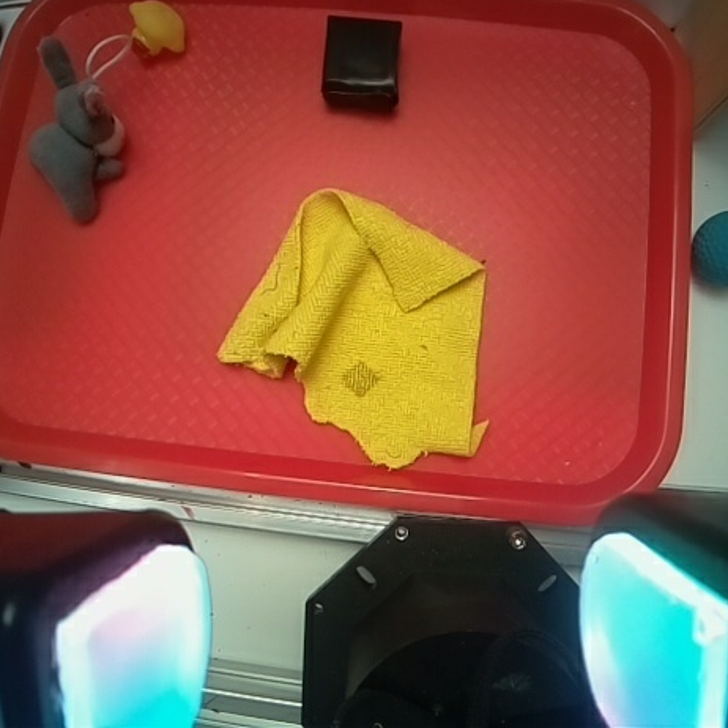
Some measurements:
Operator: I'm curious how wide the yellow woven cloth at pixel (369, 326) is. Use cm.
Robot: Looks like 13.5 cm.
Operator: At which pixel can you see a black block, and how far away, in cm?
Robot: (363, 60), 29.0 cm
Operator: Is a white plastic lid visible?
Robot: no
